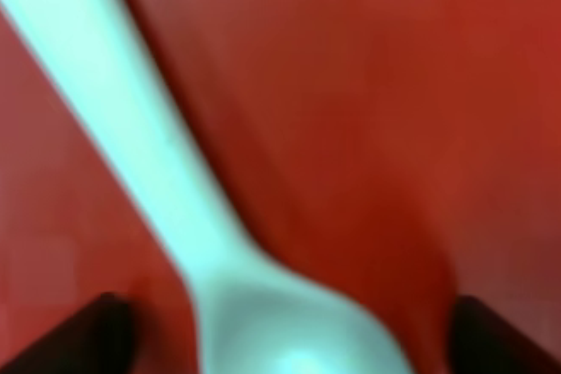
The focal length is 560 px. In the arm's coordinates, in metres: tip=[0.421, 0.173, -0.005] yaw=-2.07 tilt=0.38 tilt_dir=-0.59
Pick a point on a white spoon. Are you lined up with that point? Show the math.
White spoon: pixel (304, 368)
Going straight down, the gripper lands at: (284, 321)
Error right in the image: about 0.003 m
Error up in the image: about -0.008 m
Image right, in the arm's axes = (cos(yaw), sin(yaw)) = (cos(-2.07), sin(-2.07)) = (-0.479, -0.878)
Image up, in the arm's axes = (-sin(yaw), cos(yaw)) = (0.878, -0.479)
Move = error right * image right + error up * image up = 0.003 * (-0.479, -0.878) + (-0.008) * (0.878, -0.479) = (-0.008, 0.001) m
Goal = tip + move = (0.421, 0.173) + (-0.008, 0.001) = (0.413, 0.174) m
Distance to move = sqrt((-0.008)^2 + 0.001^2) = 0.008 m
Lined up (within 0.02 m)? 0.008 < 0.02, so yes
